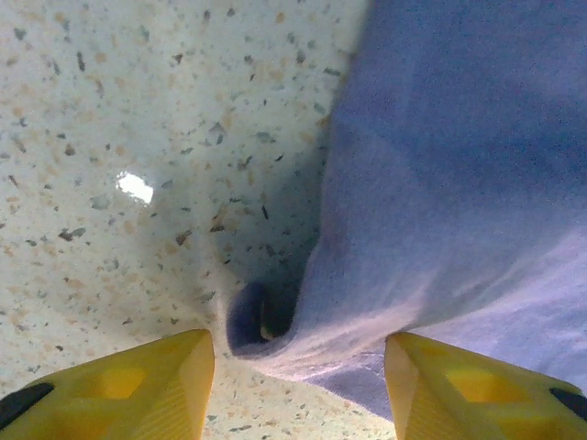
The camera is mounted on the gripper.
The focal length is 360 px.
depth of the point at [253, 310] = 9 cm
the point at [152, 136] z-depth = 8 cm
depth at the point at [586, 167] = 8 cm
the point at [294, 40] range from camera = 7 cm
